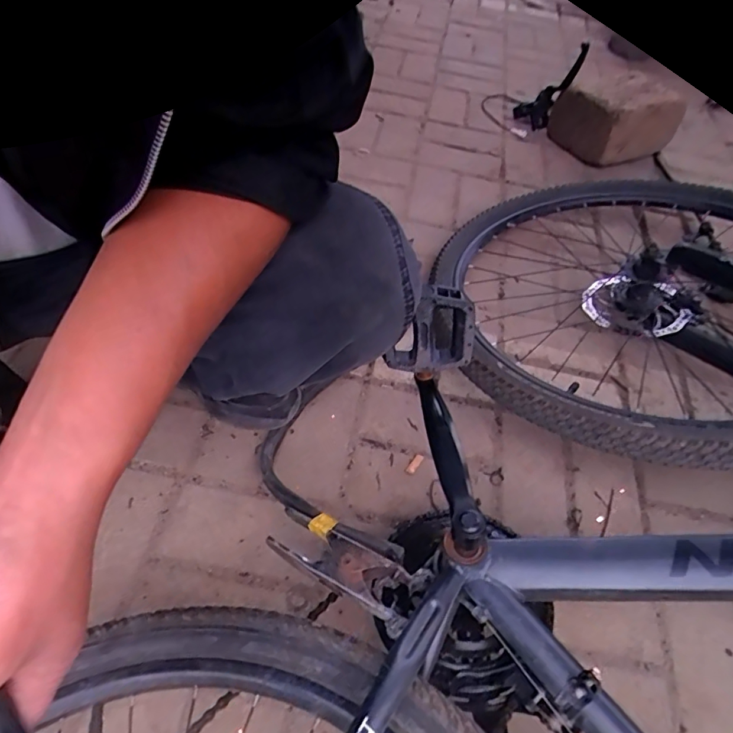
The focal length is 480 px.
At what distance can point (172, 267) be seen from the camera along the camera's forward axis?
239mm

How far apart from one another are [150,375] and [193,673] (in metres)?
0.282

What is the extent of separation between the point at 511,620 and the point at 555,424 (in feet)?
0.795

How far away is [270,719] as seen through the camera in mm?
470

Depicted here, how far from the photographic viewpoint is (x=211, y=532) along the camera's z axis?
0.554 metres

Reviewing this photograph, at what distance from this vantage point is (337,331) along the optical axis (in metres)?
0.299

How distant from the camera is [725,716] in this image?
1.633 ft

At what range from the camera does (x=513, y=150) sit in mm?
978

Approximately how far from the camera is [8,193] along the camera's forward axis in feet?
0.833

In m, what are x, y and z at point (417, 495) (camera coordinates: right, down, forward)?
(0.064, 0.164, 0.603)

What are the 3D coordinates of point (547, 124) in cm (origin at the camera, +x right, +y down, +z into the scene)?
(37.6, -50.3, 98.9)

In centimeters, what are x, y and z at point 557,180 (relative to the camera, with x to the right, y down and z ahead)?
(35.1, -34.2, 87.5)

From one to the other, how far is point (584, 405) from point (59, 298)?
52.7cm

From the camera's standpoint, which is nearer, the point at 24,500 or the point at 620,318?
the point at 24,500

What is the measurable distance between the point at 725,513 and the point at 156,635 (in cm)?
68.7

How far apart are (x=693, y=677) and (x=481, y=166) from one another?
0.868 meters

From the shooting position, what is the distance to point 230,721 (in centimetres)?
45.8

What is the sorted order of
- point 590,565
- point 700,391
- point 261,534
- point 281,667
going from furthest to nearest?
point 700,391 > point 261,534 > point 590,565 > point 281,667

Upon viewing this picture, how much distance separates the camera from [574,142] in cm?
94.2

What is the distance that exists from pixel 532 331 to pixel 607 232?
0.762 ft

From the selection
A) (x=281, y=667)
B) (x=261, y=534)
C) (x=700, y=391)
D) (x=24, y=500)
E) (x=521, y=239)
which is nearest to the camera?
(x=24, y=500)

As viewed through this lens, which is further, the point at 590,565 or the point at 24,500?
the point at 590,565

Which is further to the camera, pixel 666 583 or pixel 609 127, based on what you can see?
pixel 609 127
